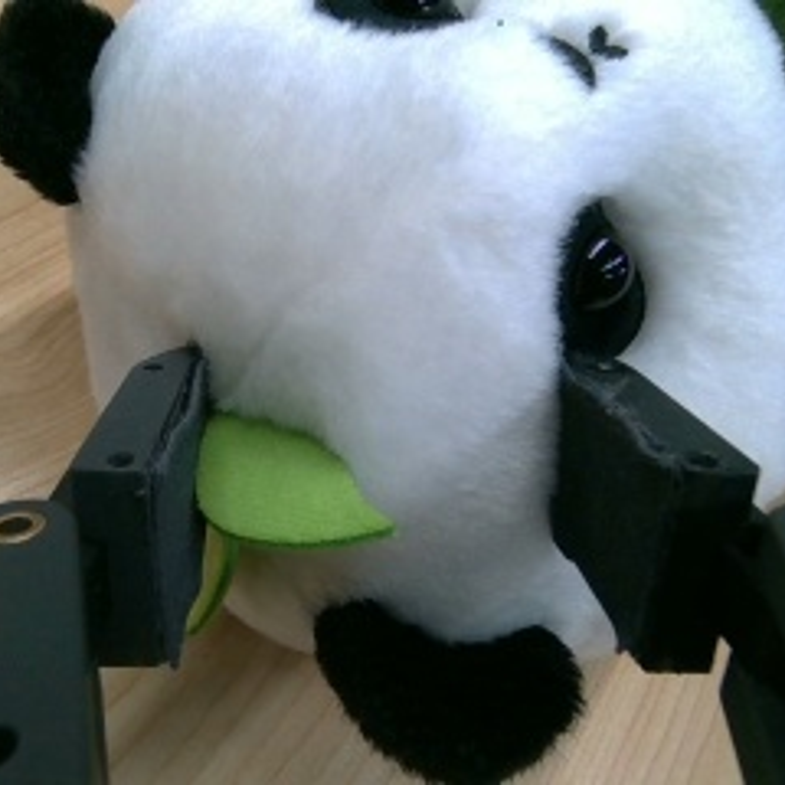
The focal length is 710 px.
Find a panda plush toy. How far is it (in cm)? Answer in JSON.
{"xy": [413, 197], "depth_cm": 8.7}
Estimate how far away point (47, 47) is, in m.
0.098
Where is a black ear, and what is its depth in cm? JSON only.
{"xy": [40, 47], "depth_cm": 9.8}
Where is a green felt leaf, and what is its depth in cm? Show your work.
Position in the image: (282, 498)
Edges: (201, 476), (357, 492)
Size in the image = √((357 - 201)² + (492 - 476)²) = 157 px
Real size ≈ 2.0 cm
Depth = focal length × real size / size in the image = 710 × 2.0 / 157 = 9.0 cm
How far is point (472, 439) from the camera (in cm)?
8.3
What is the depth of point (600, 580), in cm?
7.8
